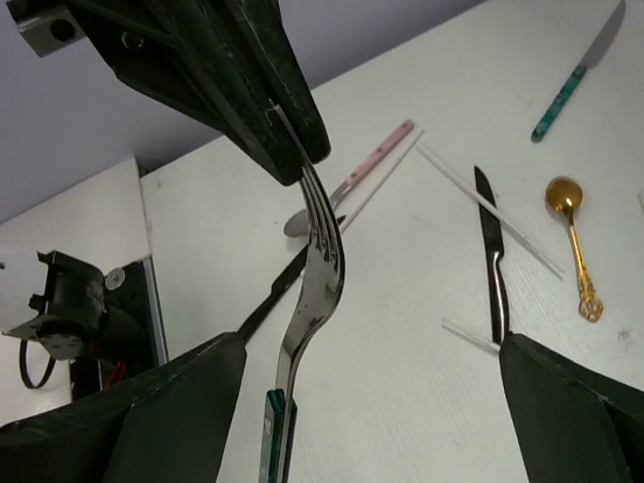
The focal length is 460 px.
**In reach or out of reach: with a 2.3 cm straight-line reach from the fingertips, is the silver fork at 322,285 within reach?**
no

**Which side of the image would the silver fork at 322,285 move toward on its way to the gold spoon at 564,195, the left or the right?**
right

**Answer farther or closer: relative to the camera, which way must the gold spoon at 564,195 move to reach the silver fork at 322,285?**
closer

